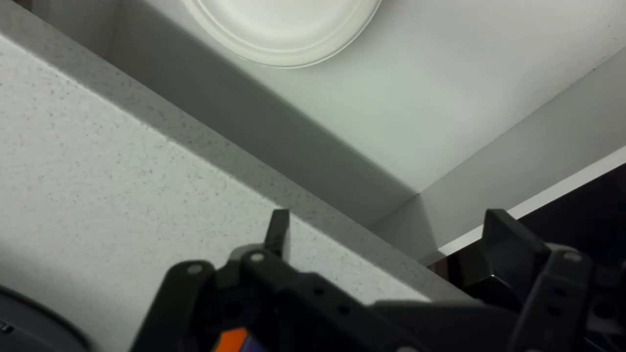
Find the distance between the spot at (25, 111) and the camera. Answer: Approx. 23 cm.
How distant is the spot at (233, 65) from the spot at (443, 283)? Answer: Approx. 27 cm.
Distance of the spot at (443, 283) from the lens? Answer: Approx. 30 cm.
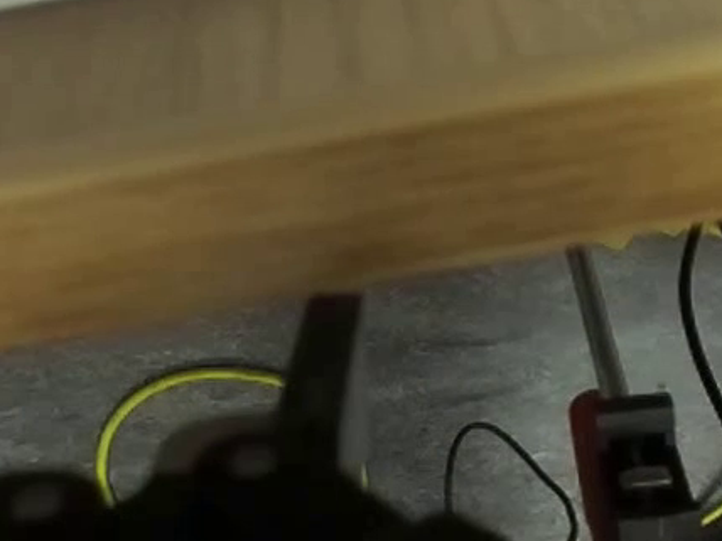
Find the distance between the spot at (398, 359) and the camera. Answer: Approx. 119 cm.
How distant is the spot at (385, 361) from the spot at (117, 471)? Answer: Approx. 28 cm.
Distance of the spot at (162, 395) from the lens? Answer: Approx. 119 cm.
